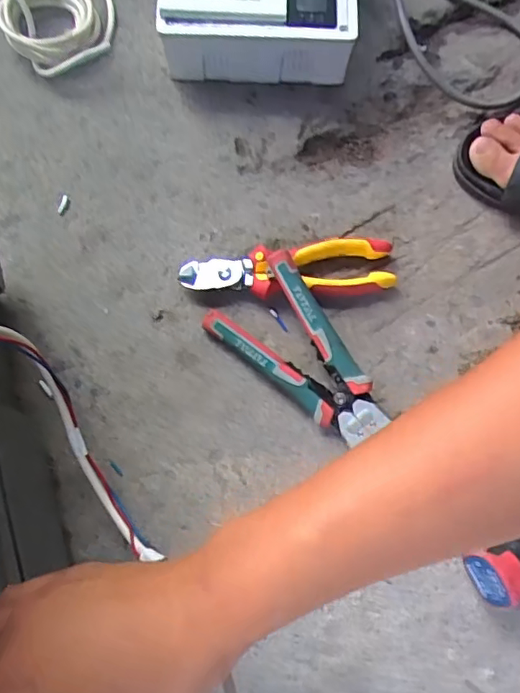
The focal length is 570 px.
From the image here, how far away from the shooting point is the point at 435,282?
1.865ft

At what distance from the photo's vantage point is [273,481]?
0.518 m

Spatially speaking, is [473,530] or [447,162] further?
[447,162]

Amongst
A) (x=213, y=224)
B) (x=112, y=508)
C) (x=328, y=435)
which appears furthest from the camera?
(x=213, y=224)

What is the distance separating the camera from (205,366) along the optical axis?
1.779 feet

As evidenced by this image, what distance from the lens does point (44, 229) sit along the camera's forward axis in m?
0.577

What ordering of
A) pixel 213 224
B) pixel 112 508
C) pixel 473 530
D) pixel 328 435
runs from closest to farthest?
pixel 473 530
pixel 112 508
pixel 328 435
pixel 213 224

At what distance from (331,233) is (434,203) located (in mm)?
116

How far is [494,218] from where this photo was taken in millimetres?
580

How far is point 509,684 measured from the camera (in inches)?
18.77

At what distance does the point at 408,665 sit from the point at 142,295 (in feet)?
1.351

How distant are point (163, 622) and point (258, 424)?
0.284 m

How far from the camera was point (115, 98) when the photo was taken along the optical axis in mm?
620

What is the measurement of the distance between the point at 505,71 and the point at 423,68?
0.307 feet

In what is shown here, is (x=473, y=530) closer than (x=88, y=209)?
Yes

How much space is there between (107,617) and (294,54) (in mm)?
537

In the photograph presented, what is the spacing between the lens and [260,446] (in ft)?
1.730

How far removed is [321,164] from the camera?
0.610 metres

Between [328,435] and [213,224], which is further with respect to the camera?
[213,224]

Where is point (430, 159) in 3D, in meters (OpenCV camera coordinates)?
(0.181, -0.198, 0.603)

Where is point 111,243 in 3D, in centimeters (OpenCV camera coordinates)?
(-14.9, -10.3, 57.2)

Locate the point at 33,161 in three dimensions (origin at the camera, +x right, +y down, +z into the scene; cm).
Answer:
(-23.4, -19.1, 59.5)

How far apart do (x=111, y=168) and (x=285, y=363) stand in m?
0.280
